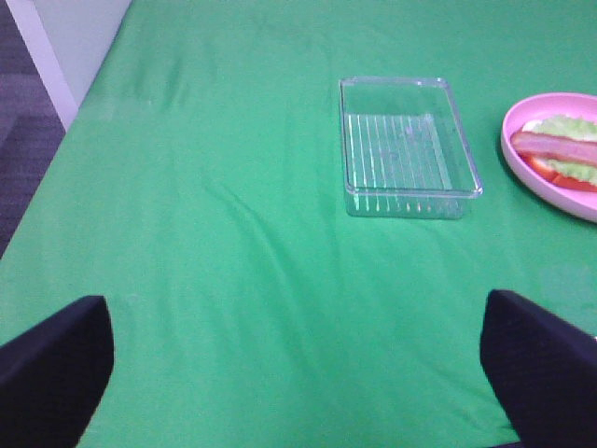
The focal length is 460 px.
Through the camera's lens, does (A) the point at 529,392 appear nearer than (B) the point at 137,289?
Yes

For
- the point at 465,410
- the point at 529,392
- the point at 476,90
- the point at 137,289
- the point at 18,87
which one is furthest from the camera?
the point at 18,87

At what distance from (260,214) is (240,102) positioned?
0.643 ft

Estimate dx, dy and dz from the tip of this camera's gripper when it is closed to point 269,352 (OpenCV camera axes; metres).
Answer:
(-0.023, 0.093, 0.267)

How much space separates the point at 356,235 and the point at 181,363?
8.08 inches

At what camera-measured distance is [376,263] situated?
0.449 meters

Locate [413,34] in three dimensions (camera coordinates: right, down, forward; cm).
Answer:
(18.6, -27.0, 74.0)

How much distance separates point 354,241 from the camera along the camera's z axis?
466 mm

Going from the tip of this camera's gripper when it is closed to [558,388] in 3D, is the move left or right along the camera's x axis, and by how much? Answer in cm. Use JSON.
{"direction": "right", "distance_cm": 5.1}

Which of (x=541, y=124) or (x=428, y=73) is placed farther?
(x=428, y=73)

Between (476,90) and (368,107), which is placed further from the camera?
(476,90)

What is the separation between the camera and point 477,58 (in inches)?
27.42

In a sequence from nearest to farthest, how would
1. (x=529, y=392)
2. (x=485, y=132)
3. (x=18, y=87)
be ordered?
1. (x=529, y=392)
2. (x=485, y=132)
3. (x=18, y=87)

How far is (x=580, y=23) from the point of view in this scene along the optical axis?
2.544ft

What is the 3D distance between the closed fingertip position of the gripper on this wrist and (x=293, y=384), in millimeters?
274

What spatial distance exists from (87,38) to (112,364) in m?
0.601

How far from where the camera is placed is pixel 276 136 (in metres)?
0.568

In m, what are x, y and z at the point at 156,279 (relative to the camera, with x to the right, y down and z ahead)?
(-0.131, 0.071, 0.430)

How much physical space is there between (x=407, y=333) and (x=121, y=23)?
635 mm

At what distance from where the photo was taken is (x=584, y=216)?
0.477 meters

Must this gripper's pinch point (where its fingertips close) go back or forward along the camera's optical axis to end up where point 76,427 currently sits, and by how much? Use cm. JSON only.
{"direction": "back", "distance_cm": 1.8}

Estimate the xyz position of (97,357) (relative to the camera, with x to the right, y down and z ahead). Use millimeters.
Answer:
(-48, 37, 111)

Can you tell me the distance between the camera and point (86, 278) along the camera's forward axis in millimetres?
429

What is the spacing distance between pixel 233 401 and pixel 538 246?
13.02 inches

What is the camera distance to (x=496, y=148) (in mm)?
564

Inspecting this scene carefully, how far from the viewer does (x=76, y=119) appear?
57.6 cm

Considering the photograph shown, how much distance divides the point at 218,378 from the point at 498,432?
0.219m
